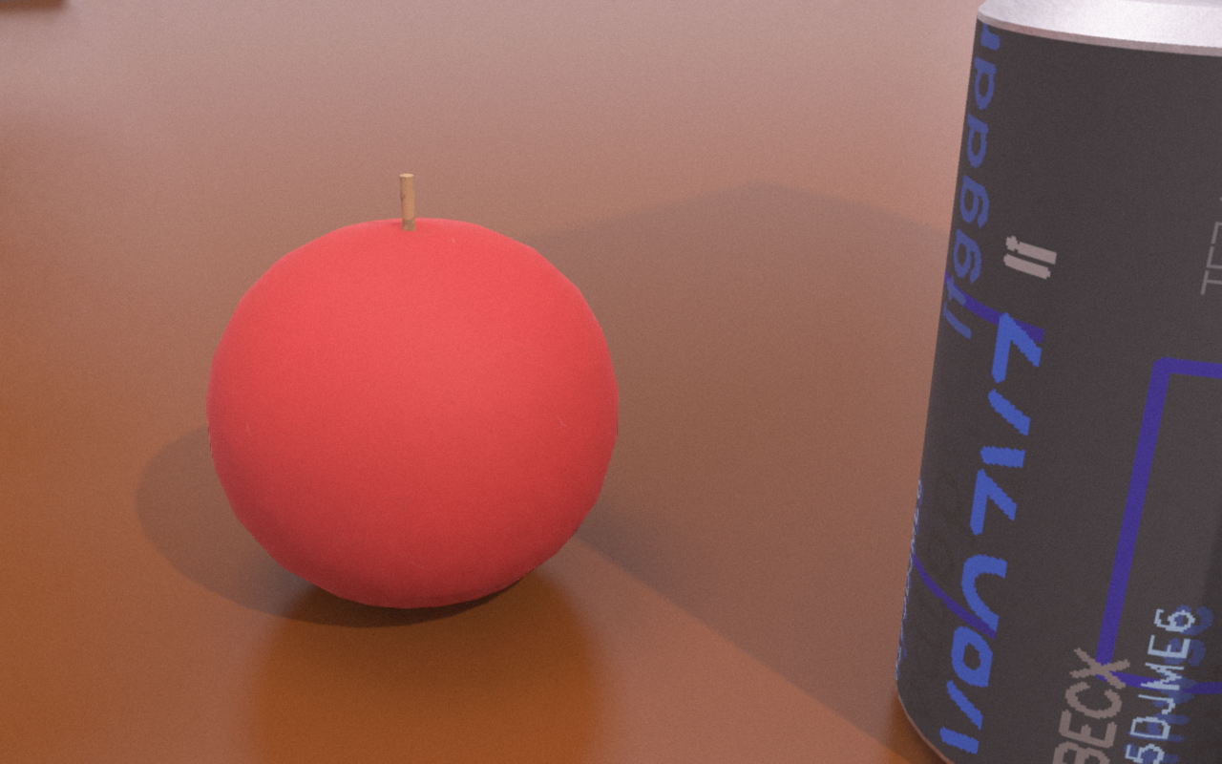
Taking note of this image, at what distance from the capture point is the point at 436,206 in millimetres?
533

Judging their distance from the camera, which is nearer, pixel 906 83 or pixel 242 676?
pixel 242 676

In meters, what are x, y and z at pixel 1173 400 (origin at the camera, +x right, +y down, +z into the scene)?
(0.072, 0.002, 0.159)

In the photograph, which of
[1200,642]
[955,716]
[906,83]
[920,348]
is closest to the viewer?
[1200,642]

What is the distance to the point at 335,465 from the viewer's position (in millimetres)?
208

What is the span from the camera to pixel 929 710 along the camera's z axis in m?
0.20

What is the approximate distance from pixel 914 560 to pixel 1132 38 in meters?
0.09

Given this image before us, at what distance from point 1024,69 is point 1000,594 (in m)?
0.07

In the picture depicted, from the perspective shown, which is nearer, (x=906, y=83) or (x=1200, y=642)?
(x=1200, y=642)

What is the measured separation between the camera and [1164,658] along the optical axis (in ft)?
0.56

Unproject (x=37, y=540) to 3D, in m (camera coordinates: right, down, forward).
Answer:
(-0.124, 0.034, 0.268)

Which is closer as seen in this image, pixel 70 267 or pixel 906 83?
pixel 70 267

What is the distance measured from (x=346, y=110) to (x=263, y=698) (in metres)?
0.57

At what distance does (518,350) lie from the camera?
0.704ft

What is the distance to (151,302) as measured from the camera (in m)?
0.41

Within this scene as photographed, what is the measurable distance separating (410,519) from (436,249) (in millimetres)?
49

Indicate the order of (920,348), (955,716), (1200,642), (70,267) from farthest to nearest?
(70,267)
(920,348)
(955,716)
(1200,642)

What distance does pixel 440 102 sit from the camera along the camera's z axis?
0.77m

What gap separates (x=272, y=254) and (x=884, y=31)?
2.687ft

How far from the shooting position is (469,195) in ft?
1.81

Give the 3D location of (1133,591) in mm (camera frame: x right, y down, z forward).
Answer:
(72, 29, 170)

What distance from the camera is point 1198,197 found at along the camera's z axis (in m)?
0.15
